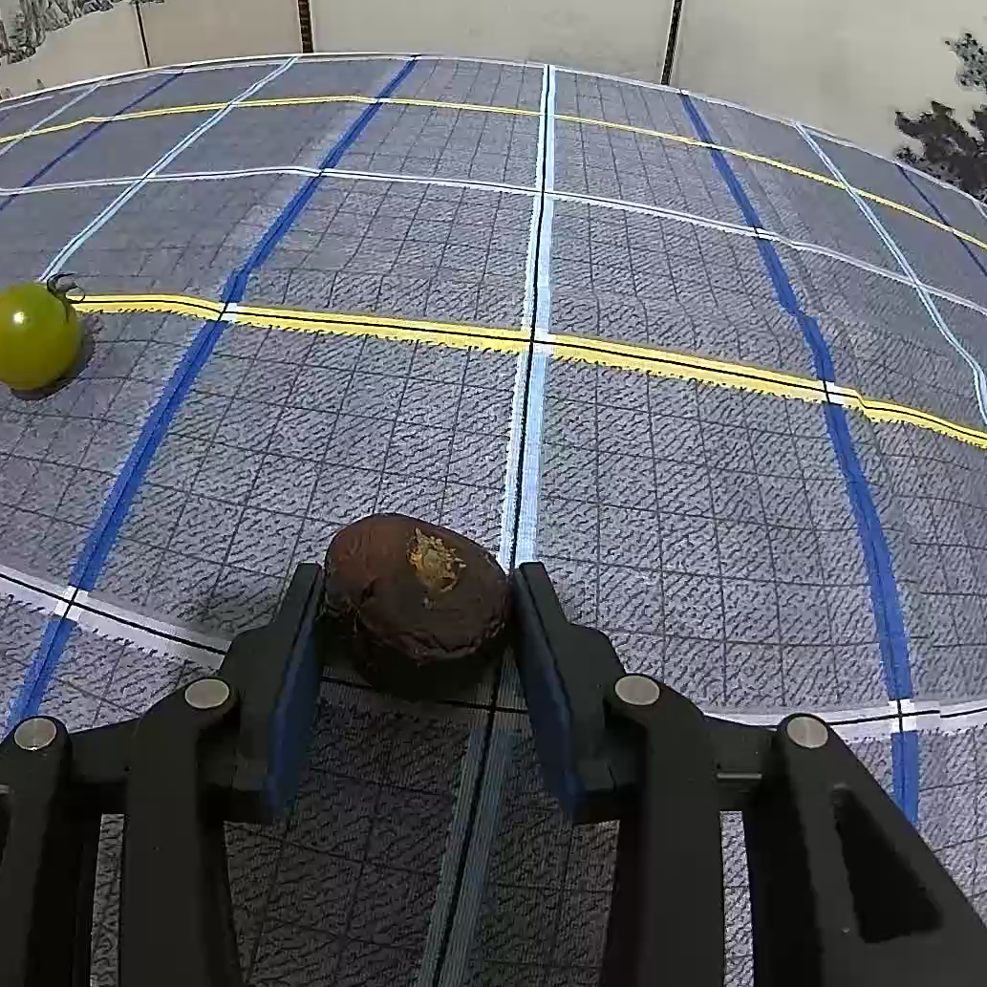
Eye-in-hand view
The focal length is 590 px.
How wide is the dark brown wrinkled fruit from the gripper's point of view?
0.034 meters

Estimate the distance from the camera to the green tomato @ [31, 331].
0.152 meters

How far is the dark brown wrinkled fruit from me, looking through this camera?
0.102 meters

